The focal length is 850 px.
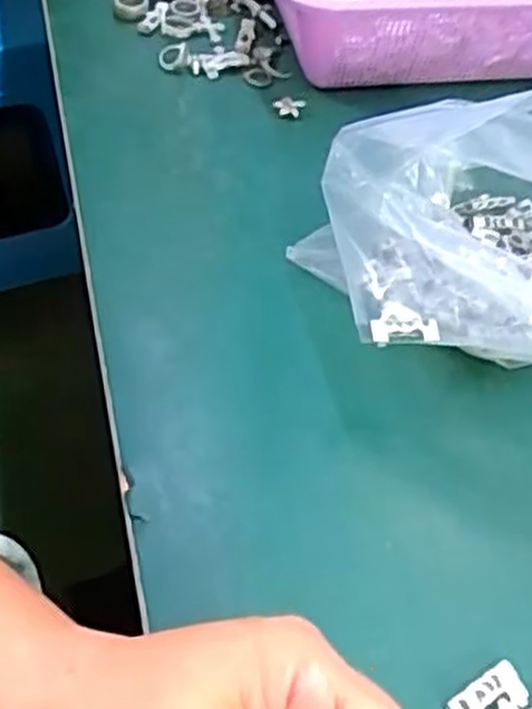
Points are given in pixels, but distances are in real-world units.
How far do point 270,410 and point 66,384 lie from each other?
0.951 m

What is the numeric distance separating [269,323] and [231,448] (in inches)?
3.07

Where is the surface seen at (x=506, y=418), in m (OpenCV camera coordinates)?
(0.118, 0.031, 0.418)

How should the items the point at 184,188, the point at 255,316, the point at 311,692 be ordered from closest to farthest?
1. the point at 311,692
2. the point at 255,316
3. the point at 184,188

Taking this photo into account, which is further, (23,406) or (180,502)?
(23,406)

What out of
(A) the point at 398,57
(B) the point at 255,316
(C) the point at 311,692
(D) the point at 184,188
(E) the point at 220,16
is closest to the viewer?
(C) the point at 311,692

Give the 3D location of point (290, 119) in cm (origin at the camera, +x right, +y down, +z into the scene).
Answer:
(1.6, -15.4, 54.5)

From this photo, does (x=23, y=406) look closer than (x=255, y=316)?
No

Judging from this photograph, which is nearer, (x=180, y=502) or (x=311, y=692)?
(x=311, y=692)

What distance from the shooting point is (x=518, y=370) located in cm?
43.3

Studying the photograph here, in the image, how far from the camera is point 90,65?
22.73 inches

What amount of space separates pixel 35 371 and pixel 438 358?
96.3 cm

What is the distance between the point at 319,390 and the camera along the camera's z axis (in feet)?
1.355

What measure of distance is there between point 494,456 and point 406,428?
43mm

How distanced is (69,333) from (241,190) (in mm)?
808

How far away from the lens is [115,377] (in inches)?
15.87

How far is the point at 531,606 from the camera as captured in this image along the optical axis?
0.352 m

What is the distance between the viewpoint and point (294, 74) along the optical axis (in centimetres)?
57.5

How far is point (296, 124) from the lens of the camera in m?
0.544

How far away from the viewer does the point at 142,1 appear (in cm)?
60.6

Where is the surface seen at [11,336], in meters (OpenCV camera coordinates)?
(-0.376, -0.029, 1.251)

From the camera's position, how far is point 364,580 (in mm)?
357

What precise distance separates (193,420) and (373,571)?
10.4cm
